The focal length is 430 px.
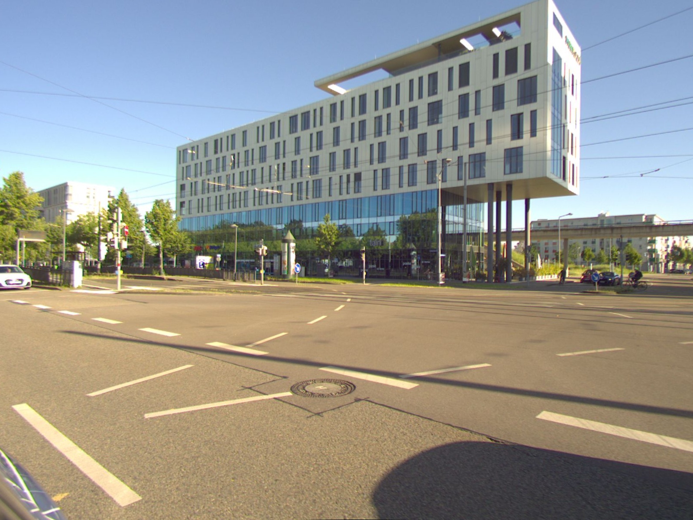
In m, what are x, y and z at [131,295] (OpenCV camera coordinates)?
(-10.11, 1.62, 20.60)

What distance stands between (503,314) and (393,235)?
42877mm

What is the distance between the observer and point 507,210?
155 feet

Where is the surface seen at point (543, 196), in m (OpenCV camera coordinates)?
(24.90, -7.84, 53.91)

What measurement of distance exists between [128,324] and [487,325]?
8.80m

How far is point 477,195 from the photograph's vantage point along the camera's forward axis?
2138 inches

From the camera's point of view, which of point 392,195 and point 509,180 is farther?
point 392,195

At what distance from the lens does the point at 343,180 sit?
199ft

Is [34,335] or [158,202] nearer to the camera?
[34,335]

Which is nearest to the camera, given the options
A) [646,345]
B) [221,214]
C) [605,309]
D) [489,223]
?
[646,345]

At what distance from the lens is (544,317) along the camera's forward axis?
12090mm

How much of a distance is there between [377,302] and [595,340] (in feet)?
29.4

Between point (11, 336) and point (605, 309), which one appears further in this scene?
point (605, 309)

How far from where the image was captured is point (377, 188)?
56.6m

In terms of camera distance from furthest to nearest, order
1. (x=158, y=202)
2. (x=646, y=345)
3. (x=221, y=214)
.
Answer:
(x=221, y=214), (x=158, y=202), (x=646, y=345)

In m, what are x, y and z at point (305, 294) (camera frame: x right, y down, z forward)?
(-2.03, 1.64, 21.53)

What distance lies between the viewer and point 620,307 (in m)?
15.1

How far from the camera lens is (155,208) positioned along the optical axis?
42.6 metres

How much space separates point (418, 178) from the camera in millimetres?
52610

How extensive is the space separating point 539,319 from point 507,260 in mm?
37428

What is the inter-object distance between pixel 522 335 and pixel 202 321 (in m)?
7.87

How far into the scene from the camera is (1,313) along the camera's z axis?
543 inches

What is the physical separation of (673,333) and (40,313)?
55.8 ft
